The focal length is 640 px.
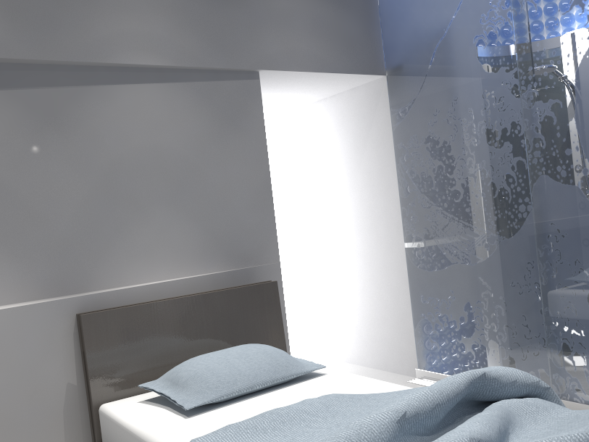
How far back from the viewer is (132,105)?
327 cm

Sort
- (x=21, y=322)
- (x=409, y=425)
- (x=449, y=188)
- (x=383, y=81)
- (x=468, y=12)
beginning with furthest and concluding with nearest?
(x=383, y=81)
(x=449, y=188)
(x=468, y=12)
(x=21, y=322)
(x=409, y=425)

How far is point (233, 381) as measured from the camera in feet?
8.68

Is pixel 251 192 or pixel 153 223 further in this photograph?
pixel 251 192

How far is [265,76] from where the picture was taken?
383 centimetres

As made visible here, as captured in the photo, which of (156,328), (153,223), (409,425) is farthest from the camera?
(153,223)

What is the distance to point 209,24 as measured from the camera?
3485 mm

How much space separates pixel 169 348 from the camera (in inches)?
121

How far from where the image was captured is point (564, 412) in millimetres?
1959

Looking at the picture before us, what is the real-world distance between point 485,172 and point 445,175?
31cm

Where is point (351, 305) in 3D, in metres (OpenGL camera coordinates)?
(0.42, -0.63, -4.77)

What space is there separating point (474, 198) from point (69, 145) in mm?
2186

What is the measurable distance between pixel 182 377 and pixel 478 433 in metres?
1.43

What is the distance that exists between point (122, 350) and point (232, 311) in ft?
1.92

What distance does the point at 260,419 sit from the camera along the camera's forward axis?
209cm

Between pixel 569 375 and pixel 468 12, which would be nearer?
pixel 569 375

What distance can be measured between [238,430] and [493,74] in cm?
239

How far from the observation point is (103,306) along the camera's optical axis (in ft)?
9.91

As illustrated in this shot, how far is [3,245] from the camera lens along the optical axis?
2.92 m

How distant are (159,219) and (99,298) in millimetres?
531

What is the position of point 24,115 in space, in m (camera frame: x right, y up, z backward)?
(-1.25, 0.49, -2.99)

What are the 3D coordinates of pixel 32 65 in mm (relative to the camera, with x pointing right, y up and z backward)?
(-1226, 727, -3025)

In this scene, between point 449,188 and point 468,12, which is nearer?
point 468,12
